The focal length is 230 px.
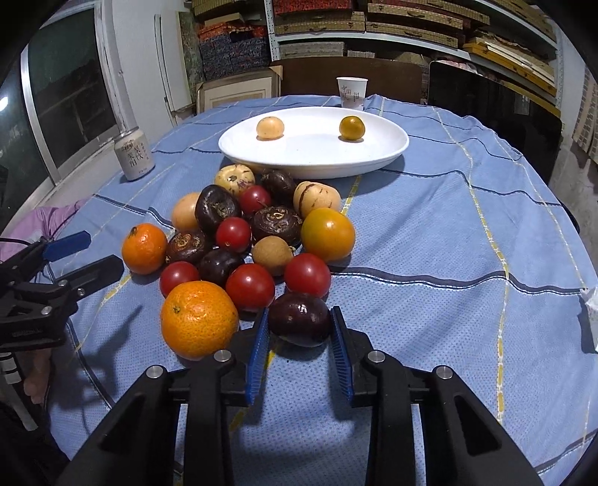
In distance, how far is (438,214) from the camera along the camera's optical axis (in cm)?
19.1

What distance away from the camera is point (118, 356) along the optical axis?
119 millimetres

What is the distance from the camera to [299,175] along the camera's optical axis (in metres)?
0.21

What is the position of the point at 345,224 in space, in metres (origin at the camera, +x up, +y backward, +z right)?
(0.020, -0.150, 0.030)

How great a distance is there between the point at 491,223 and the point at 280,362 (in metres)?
0.24

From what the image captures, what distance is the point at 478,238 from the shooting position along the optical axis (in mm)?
170

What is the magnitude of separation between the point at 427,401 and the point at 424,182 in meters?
0.24

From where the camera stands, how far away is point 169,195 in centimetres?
25.3

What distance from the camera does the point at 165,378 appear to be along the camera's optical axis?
6.1cm

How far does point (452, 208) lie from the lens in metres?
0.20

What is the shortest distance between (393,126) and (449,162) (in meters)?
0.10

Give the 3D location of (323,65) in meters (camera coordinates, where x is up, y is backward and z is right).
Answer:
(1.086, -0.991, 0.129)

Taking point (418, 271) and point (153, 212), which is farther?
point (153, 212)

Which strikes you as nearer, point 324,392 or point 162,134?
point 324,392

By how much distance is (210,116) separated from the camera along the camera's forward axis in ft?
1.75

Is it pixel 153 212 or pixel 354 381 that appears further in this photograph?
pixel 153 212

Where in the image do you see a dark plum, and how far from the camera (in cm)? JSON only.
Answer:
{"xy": [299, 323], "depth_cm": 10.3}

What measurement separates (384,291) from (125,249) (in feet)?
0.67
